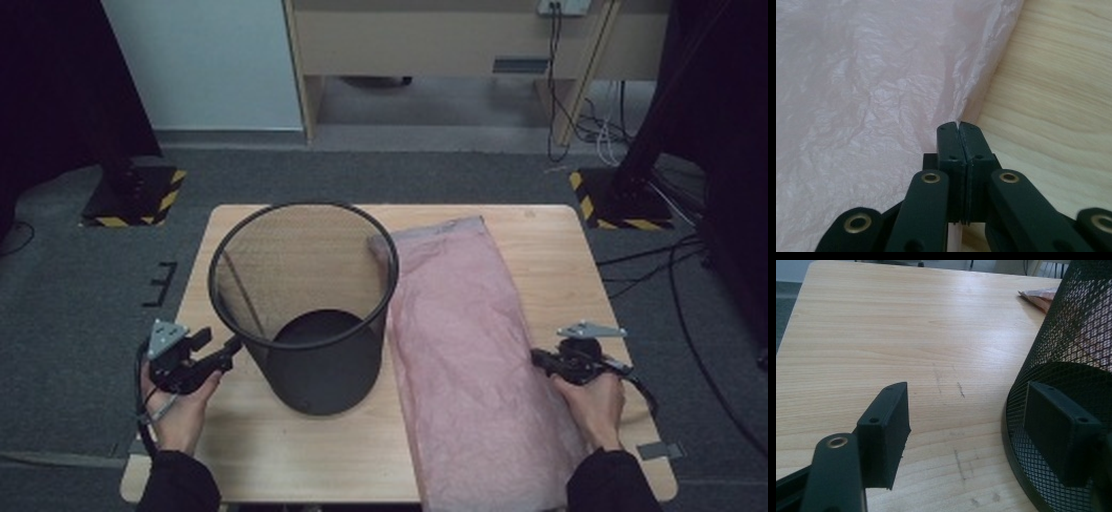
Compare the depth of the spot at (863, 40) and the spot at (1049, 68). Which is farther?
spot at (863, 40)
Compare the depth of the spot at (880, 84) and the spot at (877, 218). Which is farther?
spot at (880, 84)
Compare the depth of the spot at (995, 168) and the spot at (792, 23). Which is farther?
spot at (792, 23)
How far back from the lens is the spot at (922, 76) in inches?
6.6
